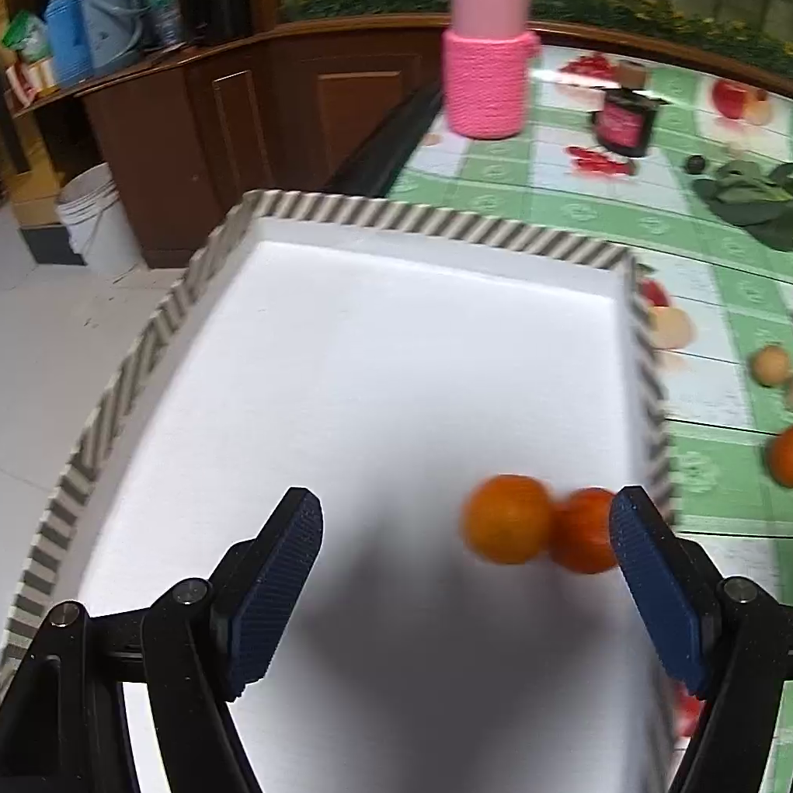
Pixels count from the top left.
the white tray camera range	134 mm
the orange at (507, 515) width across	31 mm
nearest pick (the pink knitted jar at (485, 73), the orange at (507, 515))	The orange
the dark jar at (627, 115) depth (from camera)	381 mm
